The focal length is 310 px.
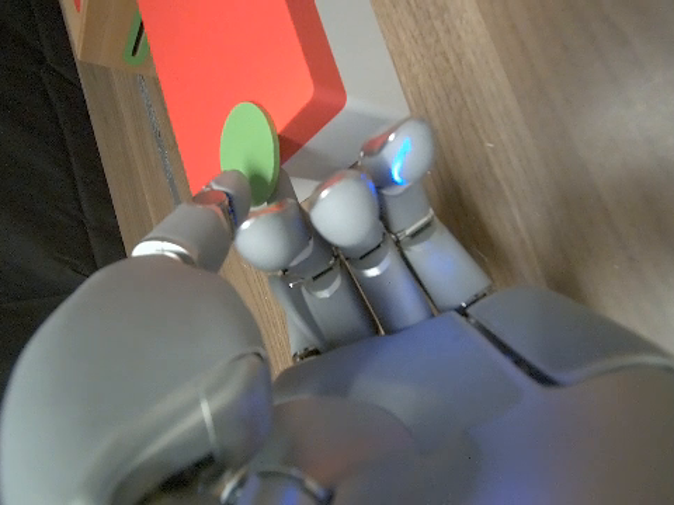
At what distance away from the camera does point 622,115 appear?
133mm

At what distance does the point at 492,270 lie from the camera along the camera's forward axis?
0.168 m

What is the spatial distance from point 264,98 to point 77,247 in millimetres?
575

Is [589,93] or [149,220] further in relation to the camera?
[149,220]

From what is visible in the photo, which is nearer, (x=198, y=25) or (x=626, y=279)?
(x=626, y=279)

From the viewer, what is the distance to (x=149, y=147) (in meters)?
0.419

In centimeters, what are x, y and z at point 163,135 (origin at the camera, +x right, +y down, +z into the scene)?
(-21.9, -13.5, 38.4)

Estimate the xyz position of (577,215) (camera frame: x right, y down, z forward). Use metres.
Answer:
(0.105, -0.015, 0.145)

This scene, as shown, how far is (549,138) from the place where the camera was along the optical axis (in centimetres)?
14.8

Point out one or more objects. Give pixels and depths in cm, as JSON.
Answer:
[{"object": "red box", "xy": [233, 63], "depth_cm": 15.4}, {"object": "coin", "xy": [250, 150], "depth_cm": 13.9}]

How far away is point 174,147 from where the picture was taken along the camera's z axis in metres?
0.367

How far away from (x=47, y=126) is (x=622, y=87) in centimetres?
78.4

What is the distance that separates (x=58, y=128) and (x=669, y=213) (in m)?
0.804

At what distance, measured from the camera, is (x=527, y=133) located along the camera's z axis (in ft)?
0.500

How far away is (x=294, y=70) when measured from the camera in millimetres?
132

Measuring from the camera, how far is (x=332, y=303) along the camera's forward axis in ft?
0.319

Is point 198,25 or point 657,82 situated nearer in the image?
point 657,82

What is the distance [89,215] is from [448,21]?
645 mm
